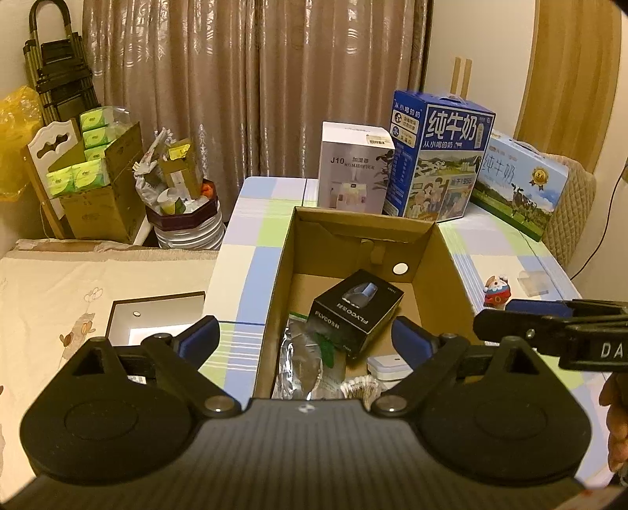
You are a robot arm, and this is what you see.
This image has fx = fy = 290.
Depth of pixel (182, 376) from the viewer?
0.069 metres
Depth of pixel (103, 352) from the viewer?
0.072 metres
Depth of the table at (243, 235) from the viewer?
0.562 metres
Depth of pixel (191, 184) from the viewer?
1.024 metres
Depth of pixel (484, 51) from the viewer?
0.711 metres
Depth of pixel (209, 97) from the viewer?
1.341 metres
